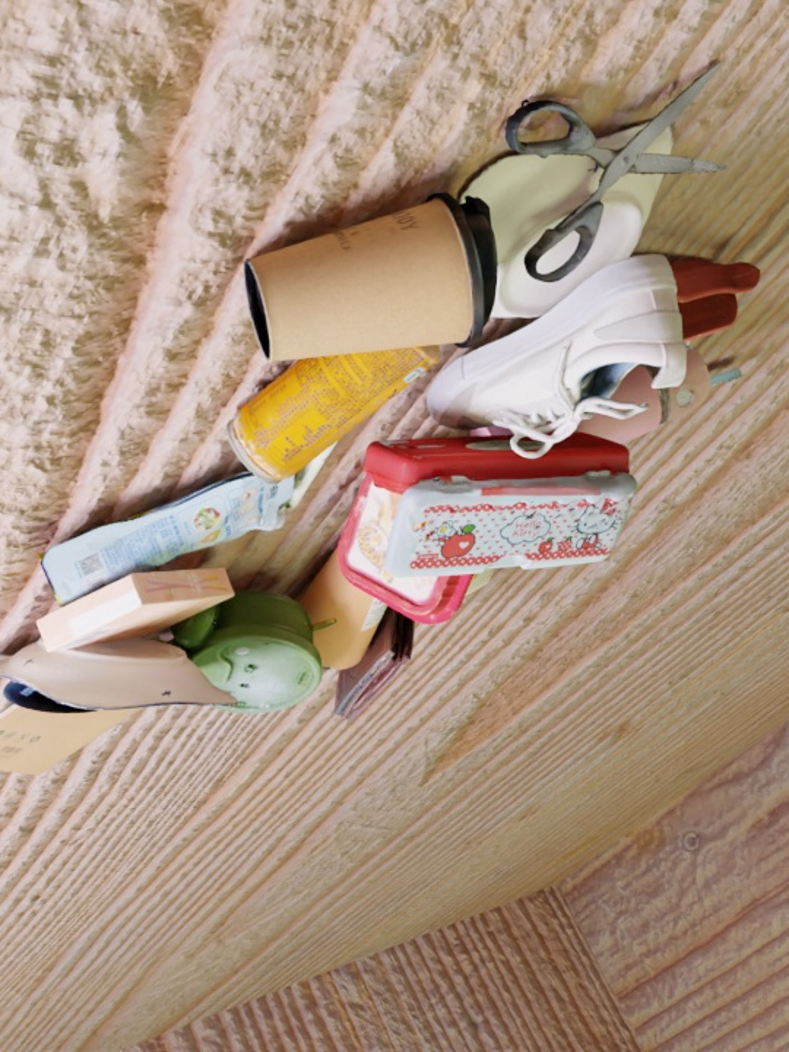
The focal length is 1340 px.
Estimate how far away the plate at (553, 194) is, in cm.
88.8
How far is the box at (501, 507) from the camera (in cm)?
99.3
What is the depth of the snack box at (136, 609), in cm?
100.6
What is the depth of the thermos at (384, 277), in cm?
78.9
